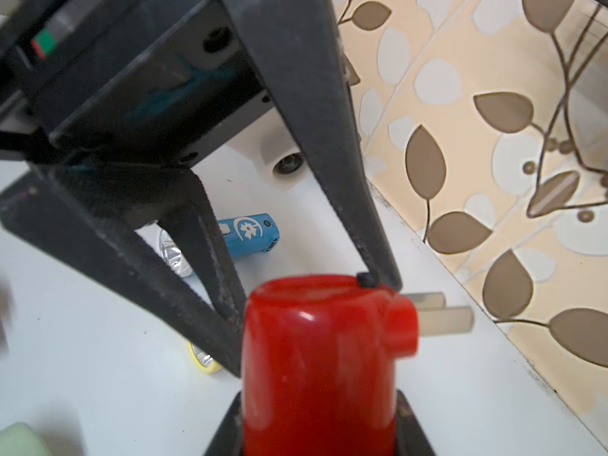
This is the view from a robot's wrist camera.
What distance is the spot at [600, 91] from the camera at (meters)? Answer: 0.369 meters.
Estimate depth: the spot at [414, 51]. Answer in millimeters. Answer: 522 millimeters.
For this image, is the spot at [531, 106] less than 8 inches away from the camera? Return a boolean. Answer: False
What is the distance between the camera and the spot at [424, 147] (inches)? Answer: 21.0 inches.
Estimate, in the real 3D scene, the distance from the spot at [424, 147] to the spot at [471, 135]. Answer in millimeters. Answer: 75 millimeters.
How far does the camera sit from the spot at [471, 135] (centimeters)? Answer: 47.9 centimeters.
